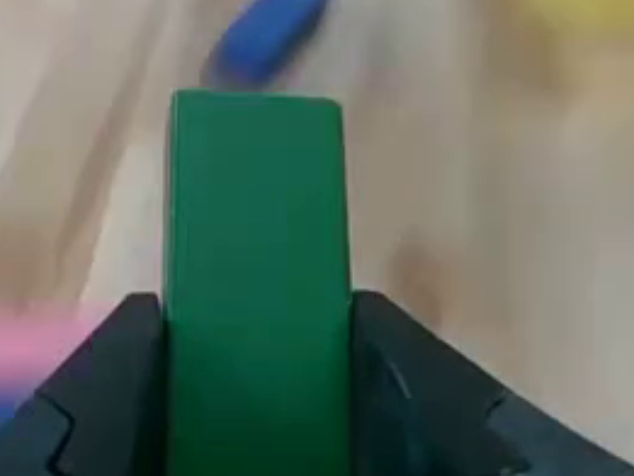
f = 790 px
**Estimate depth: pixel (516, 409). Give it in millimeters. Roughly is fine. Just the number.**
79

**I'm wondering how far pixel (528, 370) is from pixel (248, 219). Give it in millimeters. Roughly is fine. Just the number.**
175

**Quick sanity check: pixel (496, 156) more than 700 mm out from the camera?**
No

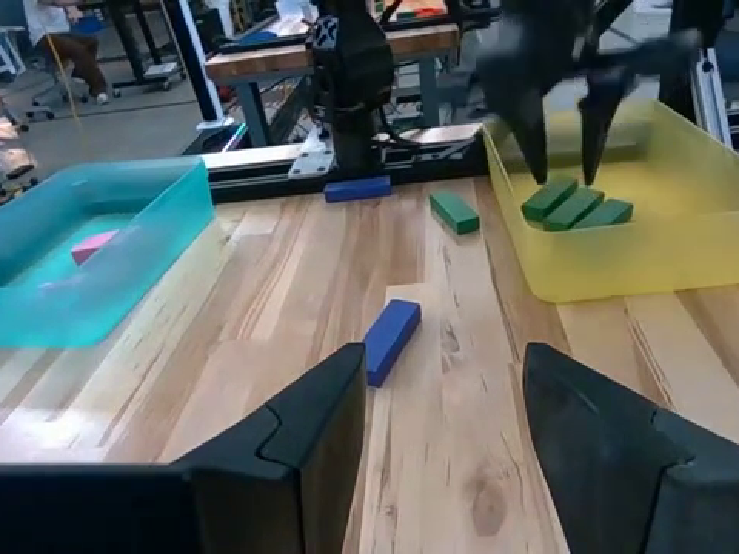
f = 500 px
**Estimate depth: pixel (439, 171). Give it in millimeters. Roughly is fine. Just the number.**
578

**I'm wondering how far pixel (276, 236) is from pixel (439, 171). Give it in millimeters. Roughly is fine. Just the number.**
201

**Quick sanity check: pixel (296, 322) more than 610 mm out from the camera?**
No

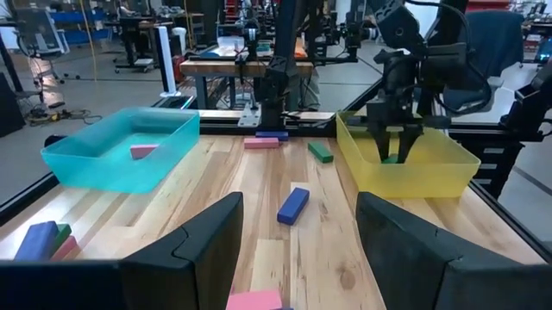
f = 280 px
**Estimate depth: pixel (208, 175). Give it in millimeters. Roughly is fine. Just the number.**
519

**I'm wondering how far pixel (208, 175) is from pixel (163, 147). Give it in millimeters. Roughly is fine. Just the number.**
92

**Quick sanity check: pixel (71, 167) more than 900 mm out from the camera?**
No

